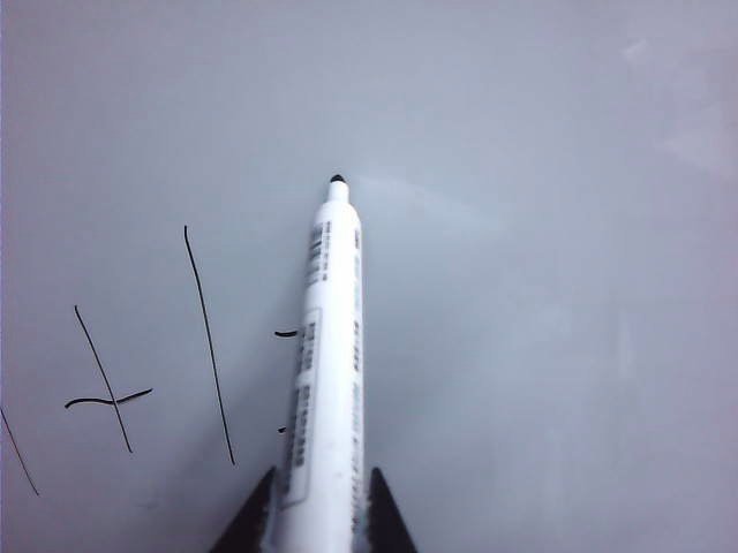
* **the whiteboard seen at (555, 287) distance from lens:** 160 millimetres
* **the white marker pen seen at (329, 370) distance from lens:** 106 millimetres
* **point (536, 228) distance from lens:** 157 millimetres
